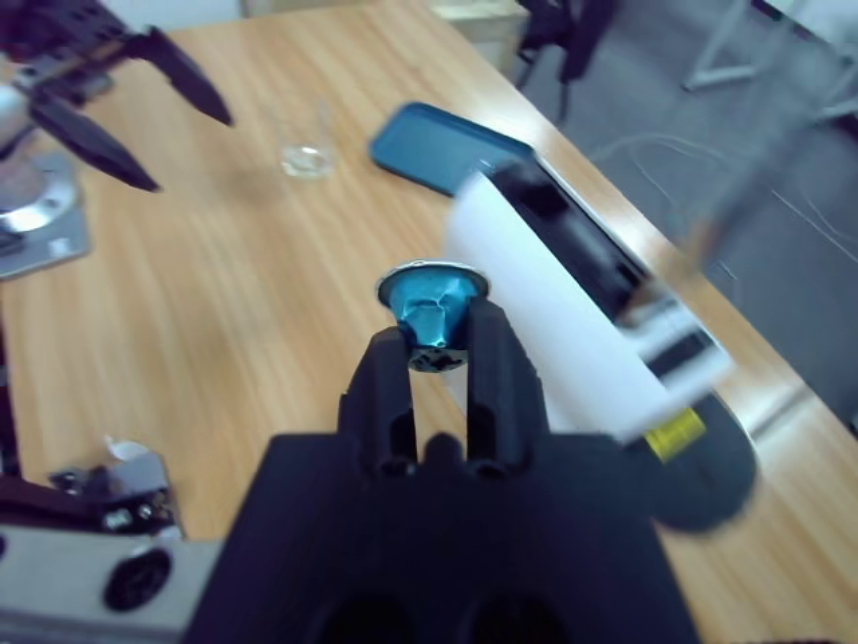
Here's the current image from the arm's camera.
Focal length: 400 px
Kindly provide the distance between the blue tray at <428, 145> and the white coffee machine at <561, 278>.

My estimate is 46.5 cm.

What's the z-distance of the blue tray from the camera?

The camera is 61.8 cm from the blue tray.

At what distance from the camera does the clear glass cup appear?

Depth: 60.5 cm.

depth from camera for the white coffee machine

It's 24.7 cm away.

